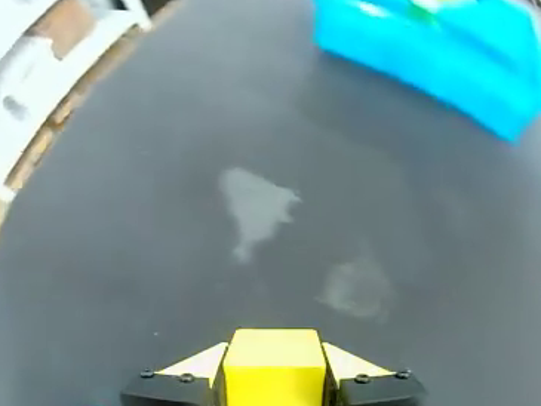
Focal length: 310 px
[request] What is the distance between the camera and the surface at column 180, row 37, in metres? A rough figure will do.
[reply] 0.32
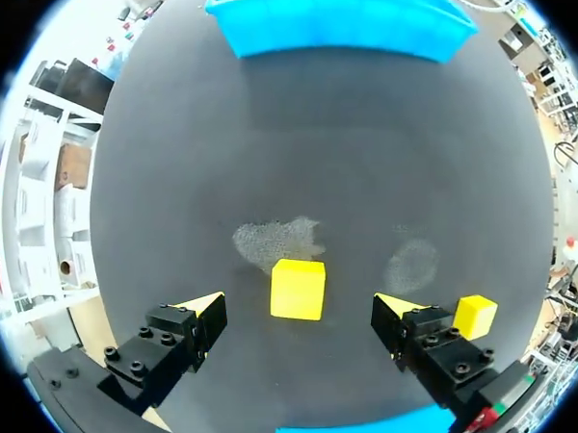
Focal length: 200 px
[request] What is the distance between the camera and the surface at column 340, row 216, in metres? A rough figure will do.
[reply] 0.14
